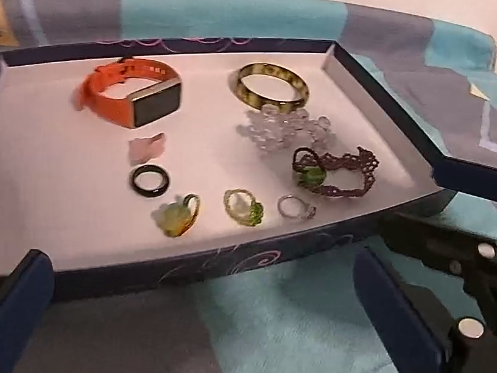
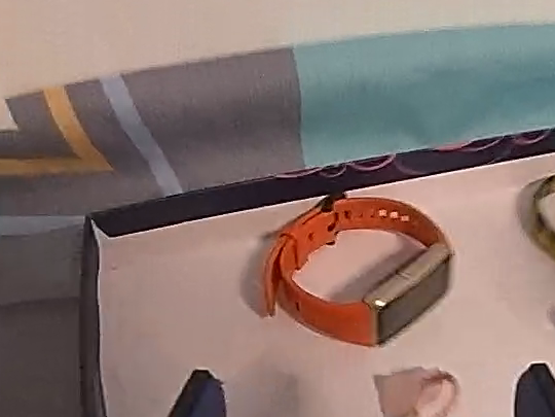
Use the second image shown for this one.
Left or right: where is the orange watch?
Right
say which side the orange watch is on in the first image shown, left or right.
Left
